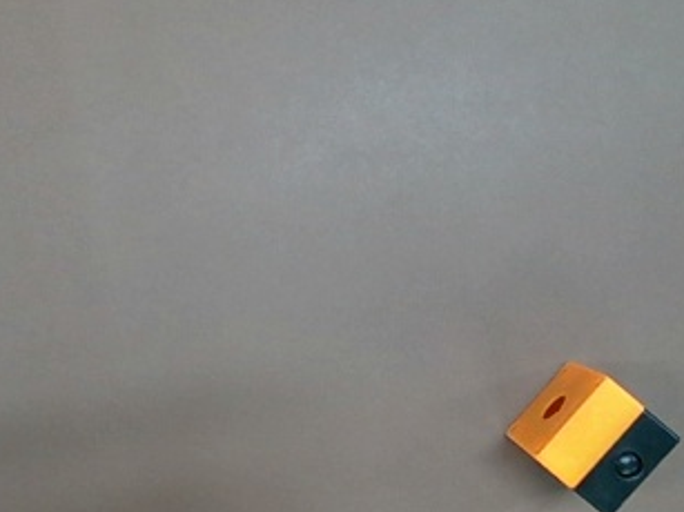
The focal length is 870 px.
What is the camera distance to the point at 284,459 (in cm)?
63.7

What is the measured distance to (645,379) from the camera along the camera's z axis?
25.88 inches

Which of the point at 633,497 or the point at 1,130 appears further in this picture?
the point at 633,497

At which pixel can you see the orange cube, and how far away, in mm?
(593, 437), 579 mm

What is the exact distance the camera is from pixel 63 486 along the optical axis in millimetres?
623

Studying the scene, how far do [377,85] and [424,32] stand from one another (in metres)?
0.050

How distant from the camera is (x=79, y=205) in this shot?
2.029ft

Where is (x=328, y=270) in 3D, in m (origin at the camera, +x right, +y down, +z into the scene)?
(-0.012, 0.011, 0.635)

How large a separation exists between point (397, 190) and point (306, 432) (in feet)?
0.625

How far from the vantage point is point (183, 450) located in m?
0.630

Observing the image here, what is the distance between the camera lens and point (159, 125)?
62.1 cm

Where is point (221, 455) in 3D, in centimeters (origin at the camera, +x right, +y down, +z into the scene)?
(-9.1, 14.9, 63.3)

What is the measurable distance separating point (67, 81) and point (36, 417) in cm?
25.0

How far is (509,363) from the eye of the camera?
64.8cm

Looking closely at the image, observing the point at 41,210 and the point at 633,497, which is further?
the point at 633,497

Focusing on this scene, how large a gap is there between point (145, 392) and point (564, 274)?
0.319 metres

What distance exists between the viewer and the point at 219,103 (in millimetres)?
624
